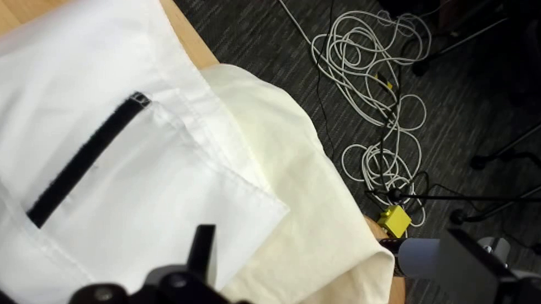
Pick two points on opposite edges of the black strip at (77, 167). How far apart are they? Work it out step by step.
Real size ~ 9.3 cm
Edges: (31, 220), (142, 94)
Size in the image = sqrt((142 - 31)**2 + (220 - 94)**2) = 168 px
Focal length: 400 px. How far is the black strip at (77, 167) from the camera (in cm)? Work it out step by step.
Depth = focal length * real size / size in the image = 400 * 9.3 / 168 = 22.1 cm
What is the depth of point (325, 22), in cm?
156.3
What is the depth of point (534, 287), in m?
0.11
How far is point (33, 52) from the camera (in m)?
0.27
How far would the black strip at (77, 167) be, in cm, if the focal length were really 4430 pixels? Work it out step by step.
Depth = focal length * real size / size in the image = 4430 * 9.3 / 168 = 245.2 cm
